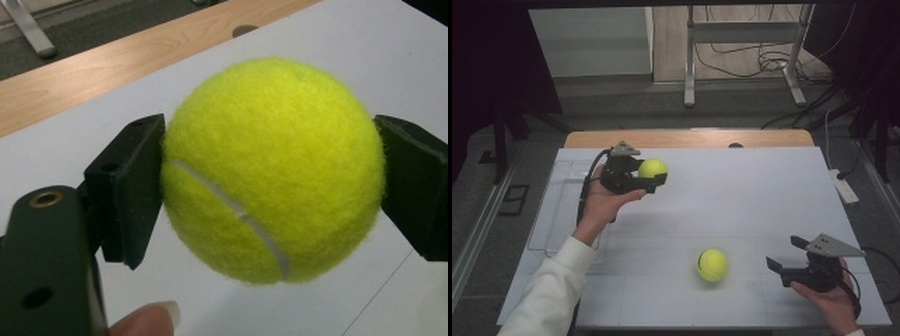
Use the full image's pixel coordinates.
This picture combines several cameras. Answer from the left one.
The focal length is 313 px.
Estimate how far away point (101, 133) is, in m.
0.287
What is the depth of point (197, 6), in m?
1.577
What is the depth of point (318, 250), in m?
0.085
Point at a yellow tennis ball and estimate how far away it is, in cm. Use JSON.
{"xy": [273, 170], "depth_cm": 8.0}
